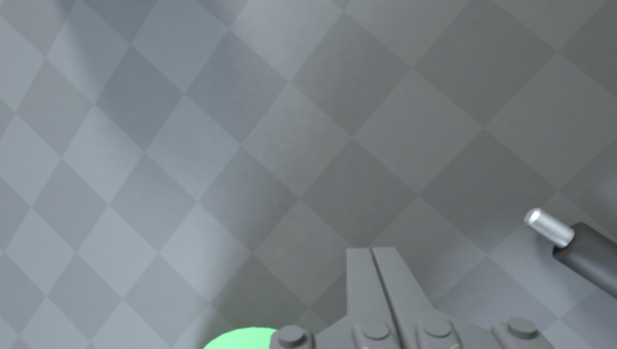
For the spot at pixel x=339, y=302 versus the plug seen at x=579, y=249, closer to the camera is the plug seen at x=579, y=249.
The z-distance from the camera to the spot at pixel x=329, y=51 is 0.116 m.
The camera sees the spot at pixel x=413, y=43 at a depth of 0.110 m.
